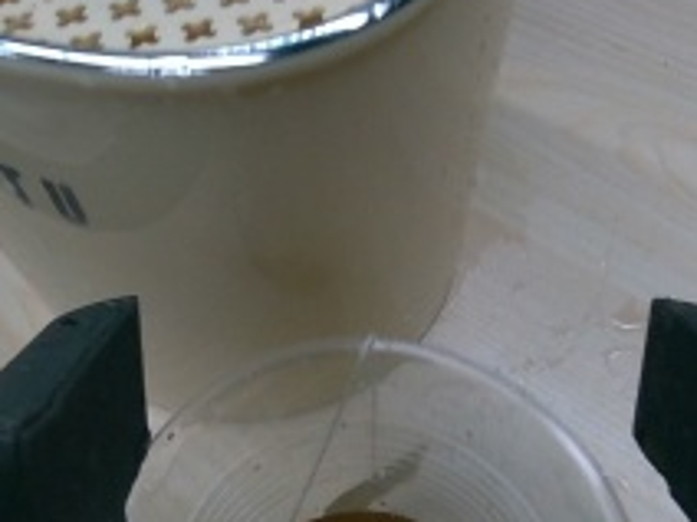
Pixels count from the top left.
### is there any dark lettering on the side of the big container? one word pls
yes

### Please report the distance between the lens and the cream container at (238, 195). Reply in plain English.
The cream container at (238, 195) sits 121mm from the camera.

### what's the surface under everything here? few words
pale wood-grain surface

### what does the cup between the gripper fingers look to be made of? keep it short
clear plastic

